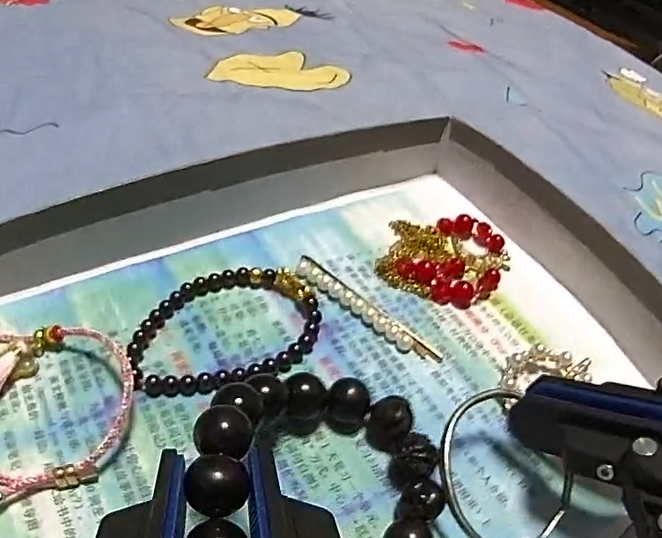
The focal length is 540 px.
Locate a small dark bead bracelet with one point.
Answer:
(150, 335)

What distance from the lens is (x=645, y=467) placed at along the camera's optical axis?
0.12 meters

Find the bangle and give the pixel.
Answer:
(451, 494)

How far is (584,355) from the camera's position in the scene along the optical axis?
20.8 cm

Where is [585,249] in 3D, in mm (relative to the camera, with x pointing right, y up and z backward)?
(115, 11, -226)

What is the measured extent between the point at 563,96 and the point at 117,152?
1.275ft

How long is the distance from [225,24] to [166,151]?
240mm

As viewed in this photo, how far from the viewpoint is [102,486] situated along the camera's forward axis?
13.8 centimetres

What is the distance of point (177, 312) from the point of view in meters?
0.19

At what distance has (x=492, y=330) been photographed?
0.691ft

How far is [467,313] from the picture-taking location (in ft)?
0.71

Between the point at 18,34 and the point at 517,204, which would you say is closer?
the point at 517,204

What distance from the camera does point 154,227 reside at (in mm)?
207

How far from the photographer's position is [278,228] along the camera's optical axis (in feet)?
0.77

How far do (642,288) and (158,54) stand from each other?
357mm

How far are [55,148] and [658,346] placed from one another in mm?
312

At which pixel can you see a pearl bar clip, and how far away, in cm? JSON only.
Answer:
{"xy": [359, 310], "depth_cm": 20.3}

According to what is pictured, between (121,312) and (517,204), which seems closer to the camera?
(121,312)

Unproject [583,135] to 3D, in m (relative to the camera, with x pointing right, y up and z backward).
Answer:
(0.203, 0.108, -0.389)
